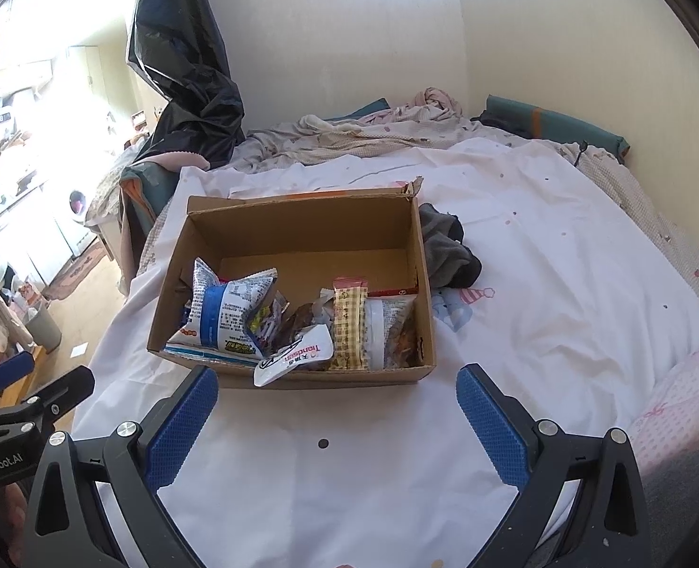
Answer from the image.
what's the real distance pixel x=336, y=187 to pixel x=560, y=310
Measure in m. Digits only. Answer: 0.596
Depth-wise, pixel x=336, y=187 or pixel x=304, y=412: which comes first? Answer: pixel x=304, y=412
Seen from the camera, which is farther off, pixel x=535, y=74 or pixel x=237, y=511? Answer: pixel x=535, y=74
How far apart are pixel x=291, y=424 and pixel x=237, y=511 in real space, point to point? Measure in m. Digits only. Answer: 0.110
Work out how far pixel x=550, y=147 is from pixel x=535, y=74. Measure in m. Digits only. Answer: 0.826
For this image, determine the depth of pixel x=550, y=147. Measure in m. Digits only. Answer: 0.635
Seen from the camera, which is farther off, pixel x=560, y=310 or pixel x=291, y=424? Answer: pixel x=560, y=310
